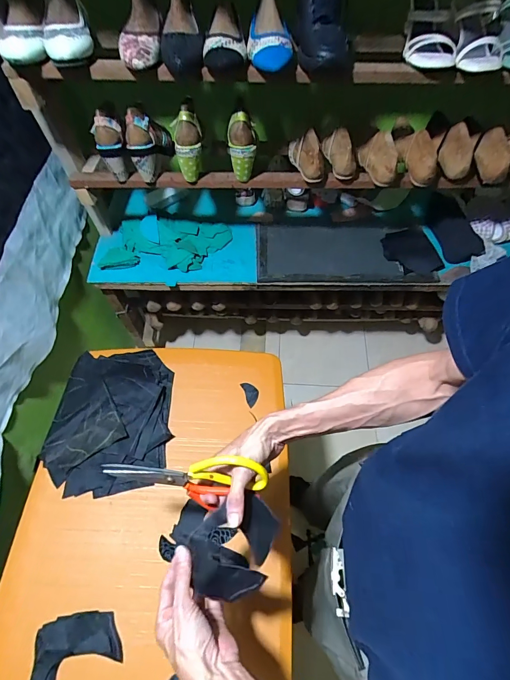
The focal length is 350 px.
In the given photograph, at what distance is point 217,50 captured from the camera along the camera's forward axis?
2.032 ft

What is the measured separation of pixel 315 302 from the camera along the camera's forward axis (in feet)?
4.172

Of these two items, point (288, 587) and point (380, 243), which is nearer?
point (288, 587)

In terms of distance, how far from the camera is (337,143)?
828 millimetres

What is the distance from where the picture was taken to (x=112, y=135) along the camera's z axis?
80.2 cm

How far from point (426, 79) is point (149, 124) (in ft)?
1.977

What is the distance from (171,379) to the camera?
2.550 feet

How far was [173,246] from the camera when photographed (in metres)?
1.091

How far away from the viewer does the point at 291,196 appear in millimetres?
1163

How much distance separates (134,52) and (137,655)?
1.023 m

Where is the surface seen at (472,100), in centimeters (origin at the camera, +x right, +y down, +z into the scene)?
(64.3, -70.6, 102.2)

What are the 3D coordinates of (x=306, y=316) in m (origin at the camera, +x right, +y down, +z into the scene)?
(0.219, -0.100, 1.462)

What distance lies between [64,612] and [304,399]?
1.074 m

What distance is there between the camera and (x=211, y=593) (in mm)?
421

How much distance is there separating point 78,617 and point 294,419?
0.492 metres

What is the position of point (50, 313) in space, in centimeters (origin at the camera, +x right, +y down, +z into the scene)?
(-55.3, -7.2, 93.5)

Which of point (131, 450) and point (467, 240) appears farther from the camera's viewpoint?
point (467, 240)

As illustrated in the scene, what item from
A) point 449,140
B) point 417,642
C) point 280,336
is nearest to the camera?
point 417,642

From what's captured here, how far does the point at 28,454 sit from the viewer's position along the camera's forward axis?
2.920 feet

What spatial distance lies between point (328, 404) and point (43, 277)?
2.771 ft

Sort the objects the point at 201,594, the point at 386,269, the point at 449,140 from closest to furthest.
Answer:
the point at 201,594
the point at 449,140
the point at 386,269

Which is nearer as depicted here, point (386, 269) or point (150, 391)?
point (150, 391)

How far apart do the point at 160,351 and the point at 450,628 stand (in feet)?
2.303
